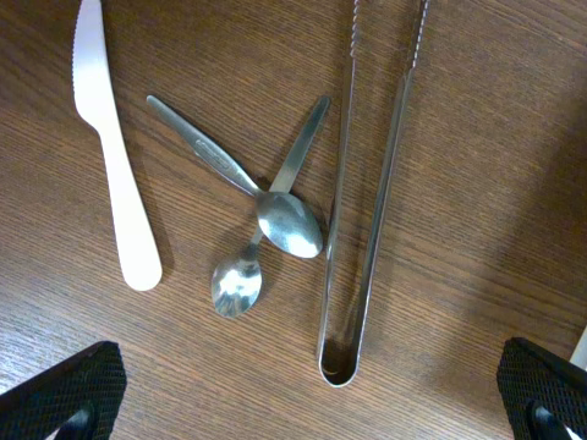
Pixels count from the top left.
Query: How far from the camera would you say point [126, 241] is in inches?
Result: 9.0
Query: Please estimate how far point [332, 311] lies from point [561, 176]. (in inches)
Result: 6.3
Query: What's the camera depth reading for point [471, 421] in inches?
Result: 8.9
